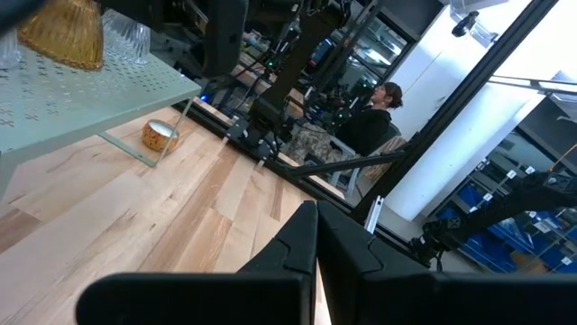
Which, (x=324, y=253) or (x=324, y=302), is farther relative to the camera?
(x=324, y=302)

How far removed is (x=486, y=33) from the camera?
361.9 centimetres

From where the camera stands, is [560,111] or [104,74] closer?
[104,74]

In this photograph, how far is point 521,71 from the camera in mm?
3221

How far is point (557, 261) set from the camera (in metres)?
4.12

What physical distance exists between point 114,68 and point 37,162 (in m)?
0.16

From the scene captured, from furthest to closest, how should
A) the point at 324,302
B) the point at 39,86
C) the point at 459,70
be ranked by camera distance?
the point at 459,70 → the point at 324,302 → the point at 39,86

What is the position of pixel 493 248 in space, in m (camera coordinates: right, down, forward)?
(3.073, 1.262, 4.369)

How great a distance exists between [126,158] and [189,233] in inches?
6.66

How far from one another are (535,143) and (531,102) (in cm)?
80.2

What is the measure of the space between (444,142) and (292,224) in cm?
445.5

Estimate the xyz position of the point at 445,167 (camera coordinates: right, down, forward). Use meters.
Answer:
(2.167, 0.030, 4.053)

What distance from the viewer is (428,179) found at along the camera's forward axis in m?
4.14

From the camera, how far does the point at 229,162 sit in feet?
2.27

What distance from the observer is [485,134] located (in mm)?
3820

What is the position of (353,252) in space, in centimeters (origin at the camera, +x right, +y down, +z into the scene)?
(1.4, 2.0, 6.7)

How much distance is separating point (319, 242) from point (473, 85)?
755mm

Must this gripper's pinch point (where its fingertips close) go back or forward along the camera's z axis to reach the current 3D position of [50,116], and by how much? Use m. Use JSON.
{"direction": "forward", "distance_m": 0.081}

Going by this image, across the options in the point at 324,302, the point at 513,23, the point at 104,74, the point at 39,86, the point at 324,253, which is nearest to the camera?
the point at 324,253

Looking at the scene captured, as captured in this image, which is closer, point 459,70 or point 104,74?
point 104,74

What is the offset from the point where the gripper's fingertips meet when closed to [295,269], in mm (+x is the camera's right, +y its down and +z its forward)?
(-9, 2, -50)

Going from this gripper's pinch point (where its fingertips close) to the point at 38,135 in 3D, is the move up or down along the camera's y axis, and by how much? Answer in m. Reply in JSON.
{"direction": "up", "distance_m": 0.037}

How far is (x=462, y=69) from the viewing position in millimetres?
3743

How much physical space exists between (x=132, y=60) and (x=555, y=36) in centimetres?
419.2

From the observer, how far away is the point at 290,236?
75 millimetres

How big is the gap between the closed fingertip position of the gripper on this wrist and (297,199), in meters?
0.65

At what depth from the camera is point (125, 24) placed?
0.34m
